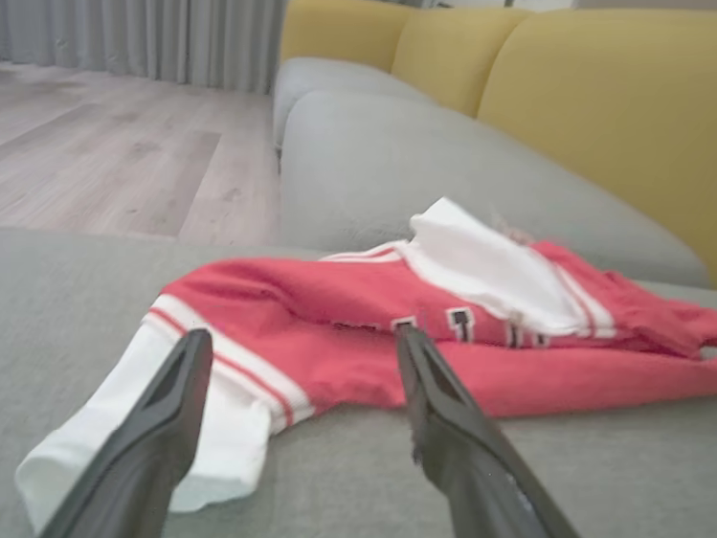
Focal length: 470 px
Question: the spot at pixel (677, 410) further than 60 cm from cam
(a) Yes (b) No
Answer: (b) No

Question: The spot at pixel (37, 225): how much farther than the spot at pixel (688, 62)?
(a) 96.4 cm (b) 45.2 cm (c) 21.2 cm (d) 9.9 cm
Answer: (c) 21.2 cm

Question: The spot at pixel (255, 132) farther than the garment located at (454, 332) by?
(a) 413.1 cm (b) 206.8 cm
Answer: (b) 206.8 cm

